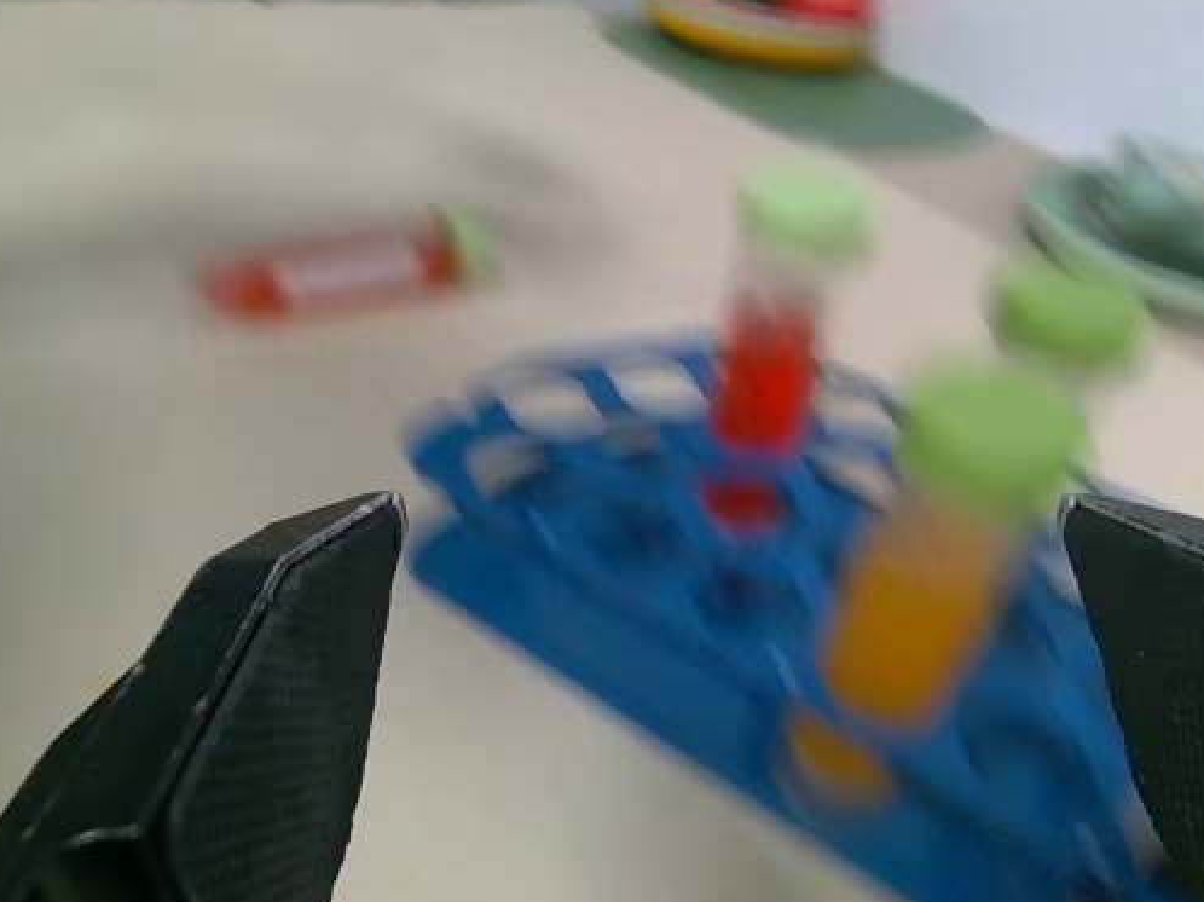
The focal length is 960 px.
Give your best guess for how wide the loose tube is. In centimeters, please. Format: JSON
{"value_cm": 3.2}

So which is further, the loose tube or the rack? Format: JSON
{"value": "loose tube"}

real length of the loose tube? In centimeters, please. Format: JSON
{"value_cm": 10.6}

